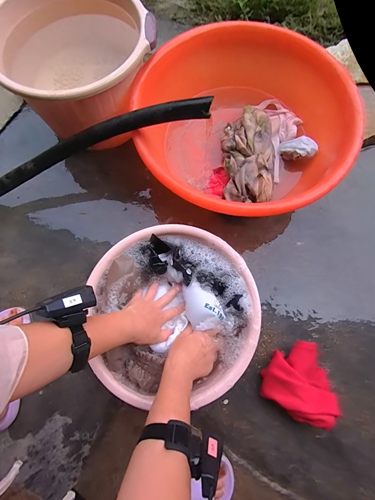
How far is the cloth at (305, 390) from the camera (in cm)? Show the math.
Endpoints: (302, 340), (302, 422)
True span ≈ 18.0 cm
Apparent span = 422 - 340 = 82 px
Focal length ≈ 240 px
Distance = focal length * true span / apparent span = 240 * 18.0 / 82 = 52.7 cm
